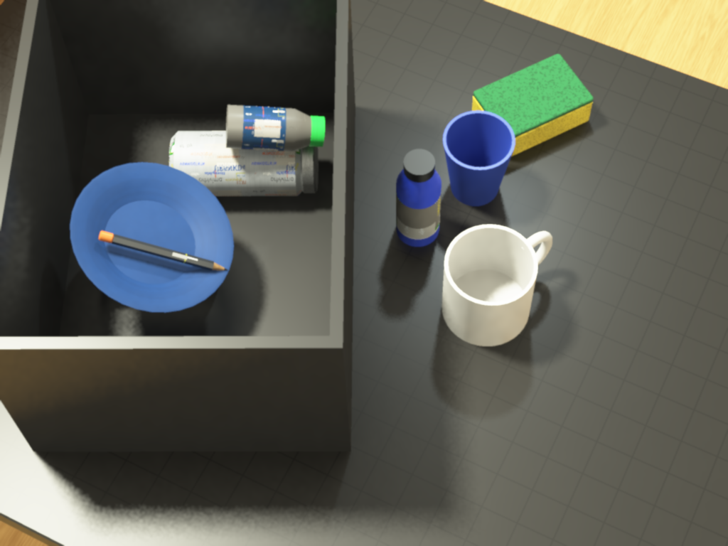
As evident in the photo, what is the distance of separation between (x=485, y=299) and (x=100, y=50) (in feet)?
1.519

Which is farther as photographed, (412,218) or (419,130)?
(419,130)

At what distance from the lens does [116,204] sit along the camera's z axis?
4.116 feet

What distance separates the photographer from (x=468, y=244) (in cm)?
127.7

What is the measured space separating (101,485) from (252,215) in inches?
12.60

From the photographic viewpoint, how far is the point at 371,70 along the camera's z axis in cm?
146.1

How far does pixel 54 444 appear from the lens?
48.50 inches

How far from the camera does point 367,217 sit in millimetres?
1367

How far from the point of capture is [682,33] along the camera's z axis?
2560 millimetres

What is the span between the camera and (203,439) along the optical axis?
47.98 inches

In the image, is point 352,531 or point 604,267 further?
point 604,267

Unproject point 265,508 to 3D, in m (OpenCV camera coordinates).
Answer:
(-0.090, 0.217, 1.215)

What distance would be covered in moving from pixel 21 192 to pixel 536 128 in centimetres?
53.1

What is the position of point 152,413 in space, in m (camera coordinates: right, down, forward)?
(-0.187, 0.124, 1.166)

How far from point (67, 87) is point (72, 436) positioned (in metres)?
0.362

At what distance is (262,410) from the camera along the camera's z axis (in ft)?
3.803

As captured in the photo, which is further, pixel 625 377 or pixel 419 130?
pixel 419 130
